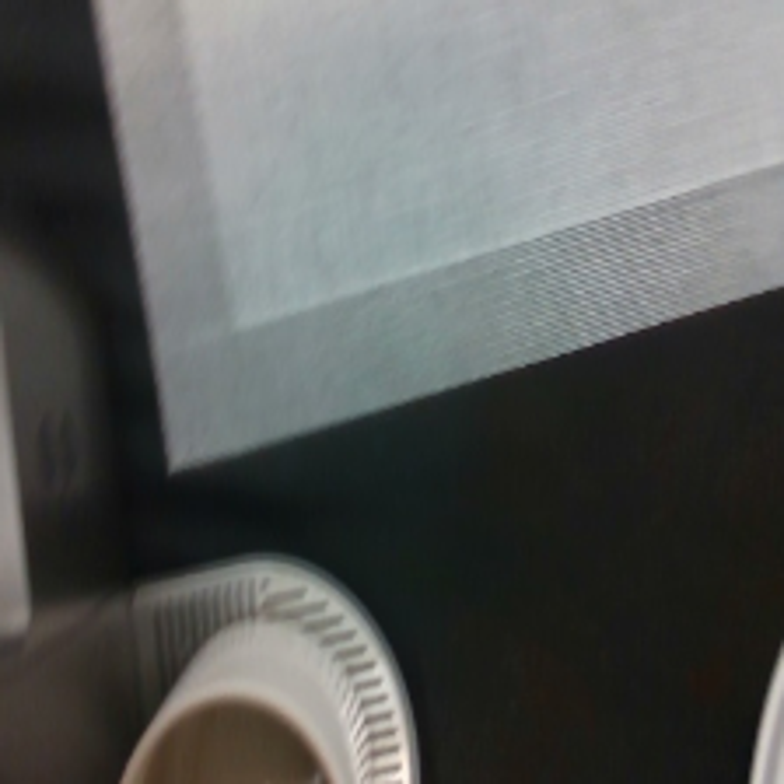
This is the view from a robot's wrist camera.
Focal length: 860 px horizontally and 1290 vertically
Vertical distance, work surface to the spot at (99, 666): 68 millimetres.
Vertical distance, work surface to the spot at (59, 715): 114 millimetres.
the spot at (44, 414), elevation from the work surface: 98 millimetres.
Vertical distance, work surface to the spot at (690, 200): 0 millimetres.
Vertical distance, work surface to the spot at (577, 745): 0 millimetres.
